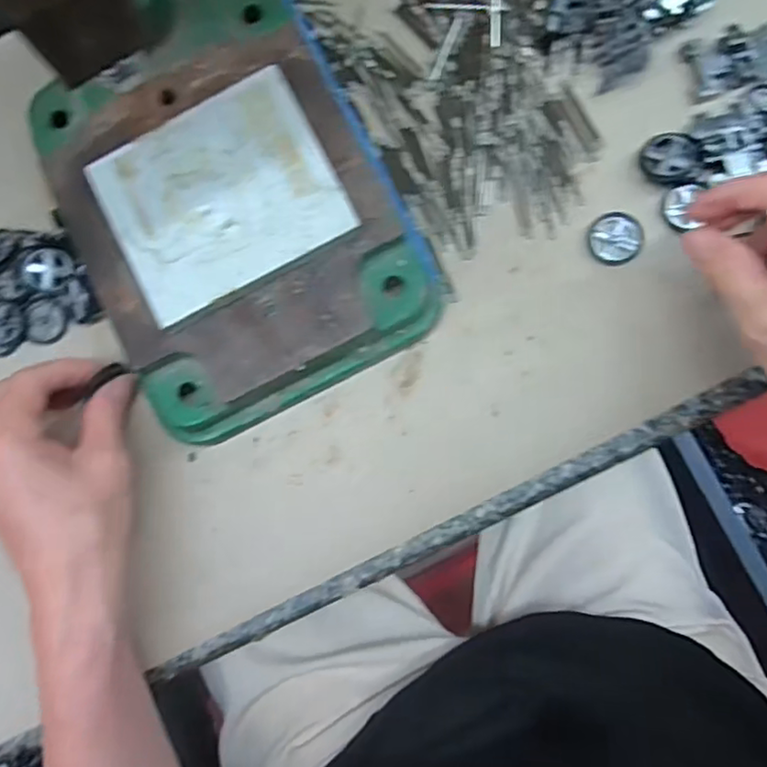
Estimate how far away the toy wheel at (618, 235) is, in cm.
33.1
